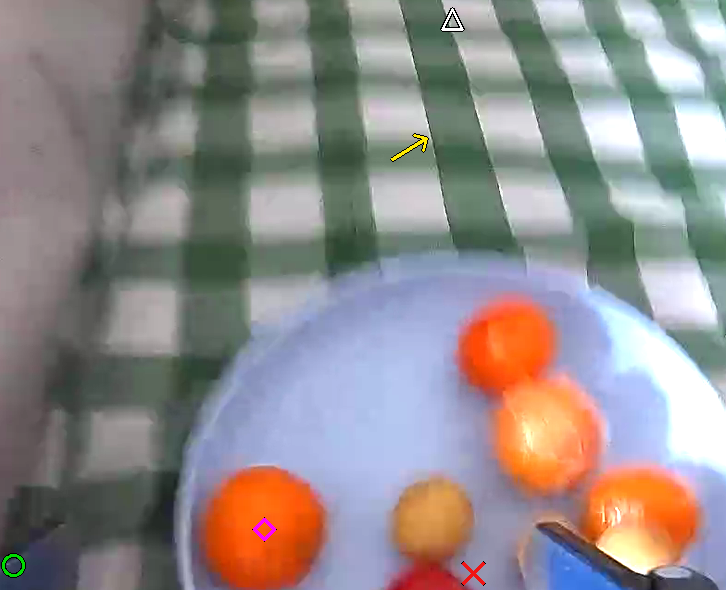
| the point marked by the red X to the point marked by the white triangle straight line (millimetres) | 323 |
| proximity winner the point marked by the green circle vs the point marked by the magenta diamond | point marked by the green circle |
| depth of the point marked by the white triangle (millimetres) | 400 |
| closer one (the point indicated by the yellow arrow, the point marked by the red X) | point marked by the red X |
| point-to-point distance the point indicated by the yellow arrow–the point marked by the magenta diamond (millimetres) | 215 |
